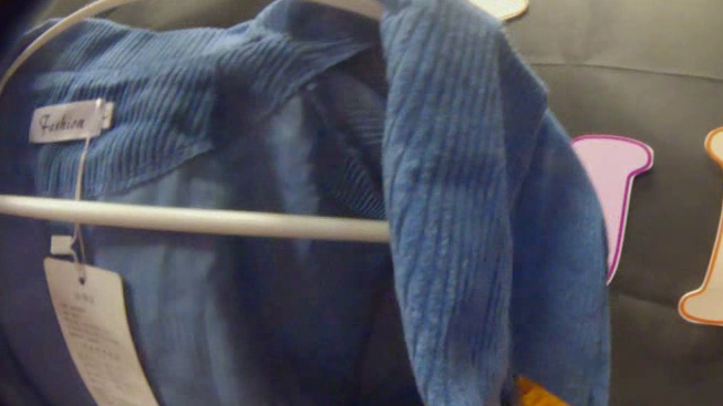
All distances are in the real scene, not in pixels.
(1) Distance between the spot at (625, 266) and the spot at (435, 236) please
Solution: 17.4in.
(2) Distance between the spot at (657, 284) and the spot at (313, 138) please
Solution: 18.4in.
(3) Distance between the spot at (440, 216) and the spot at (690, 152) please
Solution: 17.5in.
(4) Say the depth of the spot at (690, 152).
Solution: 11.7in.
(5) Is the spot at (625, 266) nearer to the camera than the spot at (313, 138), or the other way round?
Solution: The spot at (313, 138).
(6) Please tell me the depth of the spot at (377, 204) as seen from the camera.
Solution: 5.1in.
